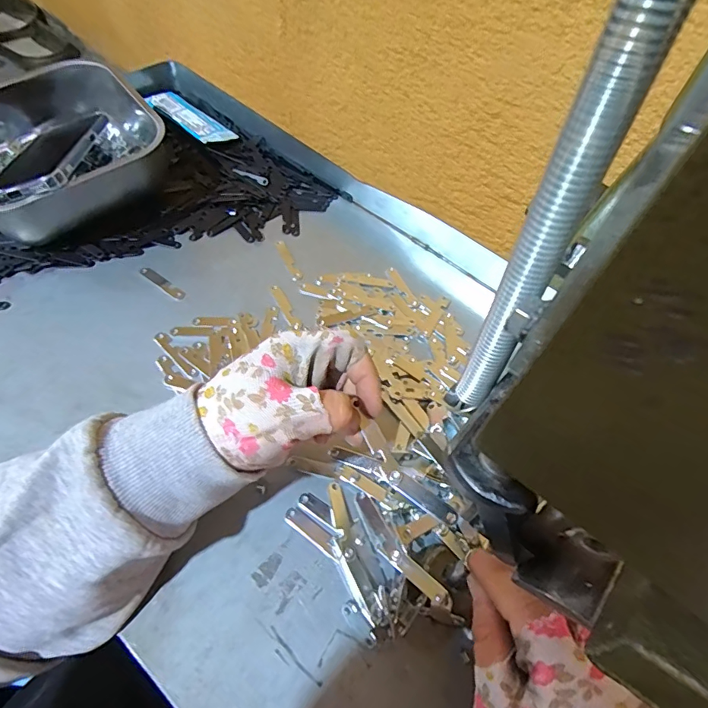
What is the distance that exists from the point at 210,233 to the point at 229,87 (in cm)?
149.4

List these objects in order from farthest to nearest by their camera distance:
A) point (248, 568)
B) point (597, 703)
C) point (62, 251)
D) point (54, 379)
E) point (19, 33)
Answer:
point (19, 33) → point (62, 251) → point (54, 379) → point (248, 568) → point (597, 703)

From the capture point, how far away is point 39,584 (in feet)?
0.735

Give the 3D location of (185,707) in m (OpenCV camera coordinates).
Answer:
(-0.092, 0.194, 0.251)

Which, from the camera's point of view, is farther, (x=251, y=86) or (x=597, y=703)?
(x=251, y=86)

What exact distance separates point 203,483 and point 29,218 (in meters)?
0.300

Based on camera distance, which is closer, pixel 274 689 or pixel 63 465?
pixel 63 465

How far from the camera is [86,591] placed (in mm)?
231

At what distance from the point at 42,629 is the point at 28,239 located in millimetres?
320

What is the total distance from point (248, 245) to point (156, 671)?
0.344 metres

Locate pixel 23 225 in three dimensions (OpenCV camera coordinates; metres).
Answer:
(-0.277, -0.108, 0.384)

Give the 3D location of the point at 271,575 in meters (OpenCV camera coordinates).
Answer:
(-0.053, 0.141, 0.292)

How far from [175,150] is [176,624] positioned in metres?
0.446

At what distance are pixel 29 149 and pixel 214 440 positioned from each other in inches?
17.03

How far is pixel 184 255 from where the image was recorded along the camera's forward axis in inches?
17.25

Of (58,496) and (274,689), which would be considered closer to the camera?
(58,496)

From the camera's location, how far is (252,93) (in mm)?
1642

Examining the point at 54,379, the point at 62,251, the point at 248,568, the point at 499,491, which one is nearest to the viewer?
the point at 499,491

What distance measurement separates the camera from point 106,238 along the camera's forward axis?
1.414ft

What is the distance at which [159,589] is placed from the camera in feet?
0.923

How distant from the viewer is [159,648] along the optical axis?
0.870 ft

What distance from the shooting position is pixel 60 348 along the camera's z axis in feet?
1.192

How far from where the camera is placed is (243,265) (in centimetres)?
43.3
